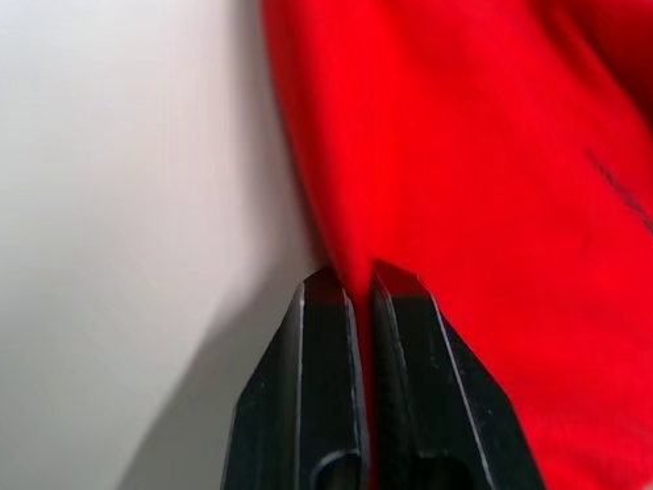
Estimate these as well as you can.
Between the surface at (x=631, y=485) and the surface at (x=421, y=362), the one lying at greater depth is the surface at (x=631, y=485).
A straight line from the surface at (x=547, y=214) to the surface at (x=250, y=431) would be ten centimetres long.
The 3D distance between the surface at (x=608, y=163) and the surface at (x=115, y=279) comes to sixteen centimetres.
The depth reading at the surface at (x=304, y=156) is eleven centimetres.
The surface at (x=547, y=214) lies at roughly fourteen centimetres from the camera.
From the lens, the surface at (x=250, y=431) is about six centimetres away.
